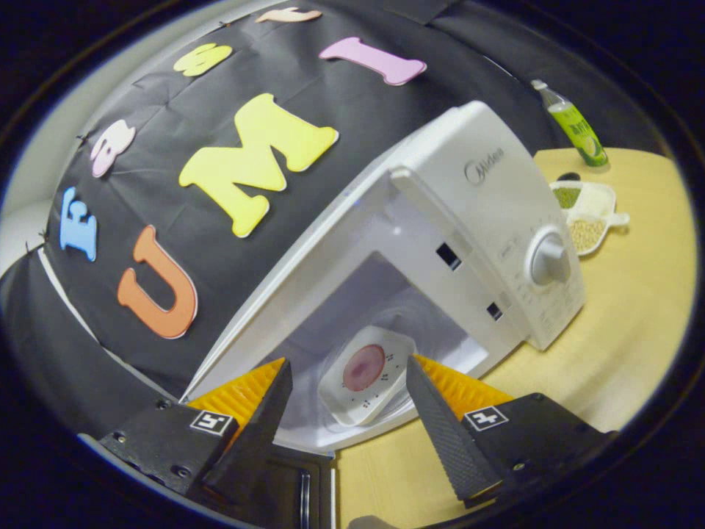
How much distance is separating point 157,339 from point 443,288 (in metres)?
0.900

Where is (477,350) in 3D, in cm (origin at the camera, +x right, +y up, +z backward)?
(13.5, -10.2, -21.1)

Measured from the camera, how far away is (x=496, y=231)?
11.5 cm

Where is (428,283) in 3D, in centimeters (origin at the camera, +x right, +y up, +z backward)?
(5.2, -1.4, -15.6)

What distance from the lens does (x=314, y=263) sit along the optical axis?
14.2 centimetres

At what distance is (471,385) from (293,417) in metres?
0.285

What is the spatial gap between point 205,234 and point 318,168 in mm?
346

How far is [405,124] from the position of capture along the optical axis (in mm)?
485

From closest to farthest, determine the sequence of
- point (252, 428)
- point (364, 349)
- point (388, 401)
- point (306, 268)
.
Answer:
point (252, 428) < point (306, 268) < point (388, 401) < point (364, 349)

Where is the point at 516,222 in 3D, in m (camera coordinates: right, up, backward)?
(0.099, 0.029, -0.114)

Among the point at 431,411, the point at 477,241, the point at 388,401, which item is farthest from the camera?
the point at 388,401

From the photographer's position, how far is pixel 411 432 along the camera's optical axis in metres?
0.217

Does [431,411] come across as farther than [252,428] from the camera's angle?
Yes

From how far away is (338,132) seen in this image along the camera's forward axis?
1.622ft

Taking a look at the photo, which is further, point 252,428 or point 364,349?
point 364,349

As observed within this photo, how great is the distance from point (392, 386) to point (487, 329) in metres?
0.145

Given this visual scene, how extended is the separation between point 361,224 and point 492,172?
0.277 ft

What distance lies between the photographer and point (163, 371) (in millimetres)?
601

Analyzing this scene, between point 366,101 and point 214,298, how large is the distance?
72.7cm

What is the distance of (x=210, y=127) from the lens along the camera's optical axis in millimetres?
451

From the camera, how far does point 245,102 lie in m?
0.454

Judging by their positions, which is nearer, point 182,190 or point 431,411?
point 431,411

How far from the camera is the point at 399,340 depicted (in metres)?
0.303
